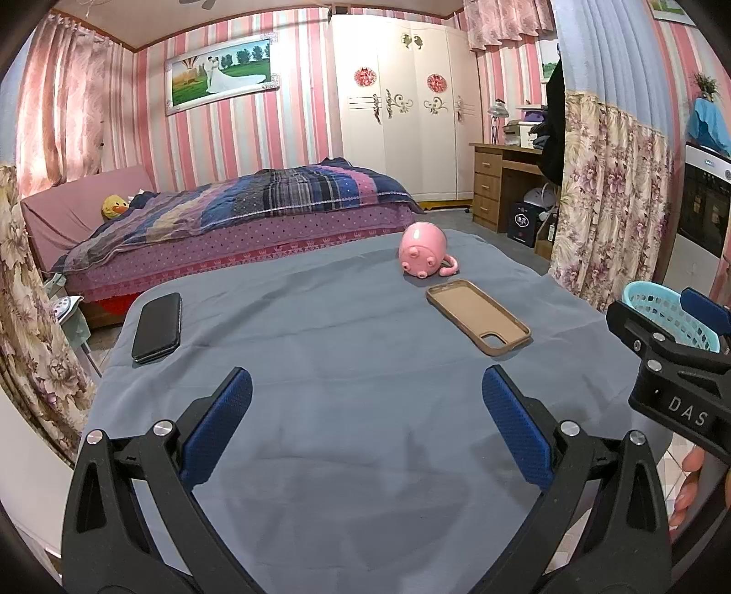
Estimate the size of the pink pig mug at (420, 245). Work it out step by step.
Real size ≈ 8.7 cm
Edge pixels: (411, 224), (433, 273)
Apparent size = √((433 - 411)² + (273 - 224)²) = 54 px
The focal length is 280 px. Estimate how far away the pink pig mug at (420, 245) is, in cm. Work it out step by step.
Depth = focal length · real size / apparent size = 280 · 8.7 / 54 = 45.1 cm
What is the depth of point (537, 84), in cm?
163.5
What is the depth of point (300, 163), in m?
2.863
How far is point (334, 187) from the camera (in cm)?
124.8
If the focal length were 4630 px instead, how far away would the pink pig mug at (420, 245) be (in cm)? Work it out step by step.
Depth = focal length · real size / apparent size = 4630 · 8.7 / 54 = 745.9 cm
